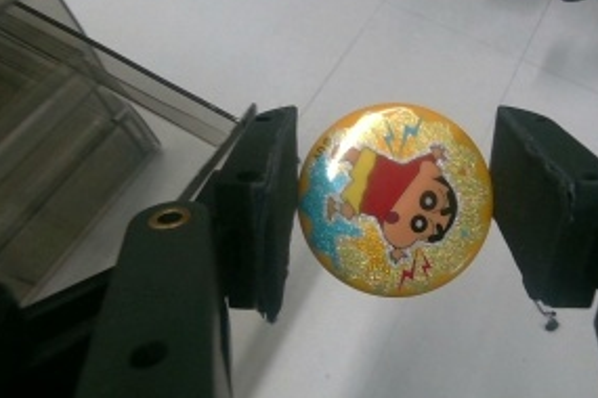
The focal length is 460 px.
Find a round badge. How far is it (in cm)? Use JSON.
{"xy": [393, 174], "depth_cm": 9.2}
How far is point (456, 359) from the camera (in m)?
0.193
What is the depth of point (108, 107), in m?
0.183
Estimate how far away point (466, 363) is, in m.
0.192
